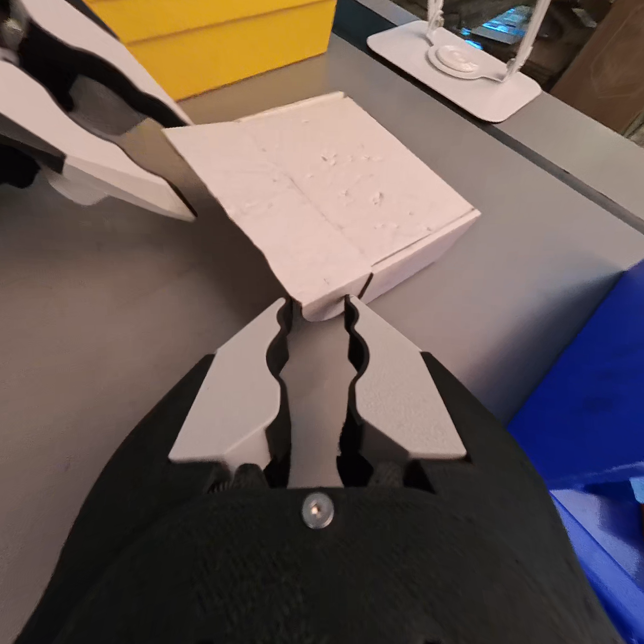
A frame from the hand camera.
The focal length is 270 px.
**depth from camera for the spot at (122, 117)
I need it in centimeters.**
17.6 centimeters

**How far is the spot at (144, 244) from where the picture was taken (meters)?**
0.206 meters

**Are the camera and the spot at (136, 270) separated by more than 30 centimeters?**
no

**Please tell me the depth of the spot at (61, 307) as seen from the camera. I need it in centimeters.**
17.8 centimeters

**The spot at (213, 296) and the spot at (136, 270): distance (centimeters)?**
6.0 centimeters

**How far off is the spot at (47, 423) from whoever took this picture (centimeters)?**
15.1 centimeters

